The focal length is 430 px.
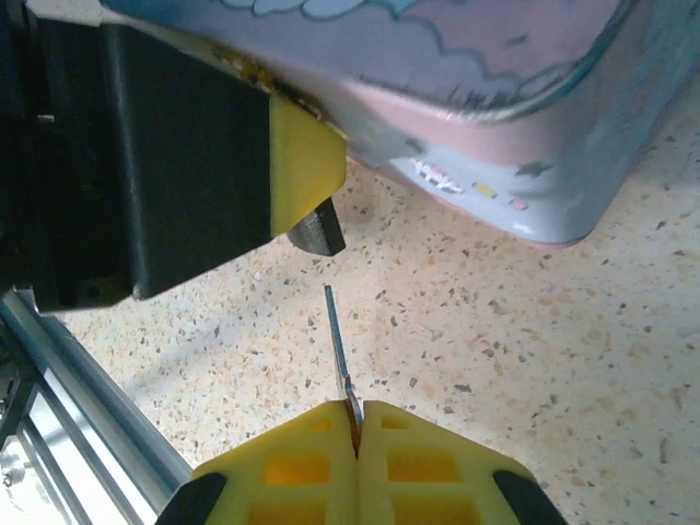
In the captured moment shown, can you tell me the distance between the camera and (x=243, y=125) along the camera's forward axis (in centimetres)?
10.0

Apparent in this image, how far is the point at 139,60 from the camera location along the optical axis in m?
0.082

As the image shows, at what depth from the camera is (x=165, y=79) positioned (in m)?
0.086

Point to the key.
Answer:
[337,339]

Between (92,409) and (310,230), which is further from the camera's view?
(92,409)

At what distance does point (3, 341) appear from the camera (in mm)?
331

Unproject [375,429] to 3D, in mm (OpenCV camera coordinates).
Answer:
(4, 29, 77)

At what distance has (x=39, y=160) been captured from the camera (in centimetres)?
8.0

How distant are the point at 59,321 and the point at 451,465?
0.325m

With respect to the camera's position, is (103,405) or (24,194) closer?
(24,194)

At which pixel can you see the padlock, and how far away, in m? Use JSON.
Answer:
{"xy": [318, 229], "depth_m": 0.140}

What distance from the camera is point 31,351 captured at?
1.051 feet

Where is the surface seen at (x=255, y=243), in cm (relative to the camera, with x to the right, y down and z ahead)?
(-2.5, -0.6, 11.1)

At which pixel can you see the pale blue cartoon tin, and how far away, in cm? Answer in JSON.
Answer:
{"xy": [503, 120], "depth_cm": 5.1}

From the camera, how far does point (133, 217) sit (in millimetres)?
90

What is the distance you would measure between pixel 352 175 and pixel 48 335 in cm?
27.2

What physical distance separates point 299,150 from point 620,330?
10.2 centimetres

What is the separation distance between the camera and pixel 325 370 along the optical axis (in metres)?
0.171

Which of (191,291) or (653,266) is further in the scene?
(191,291)

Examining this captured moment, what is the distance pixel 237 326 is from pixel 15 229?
0.132 metres
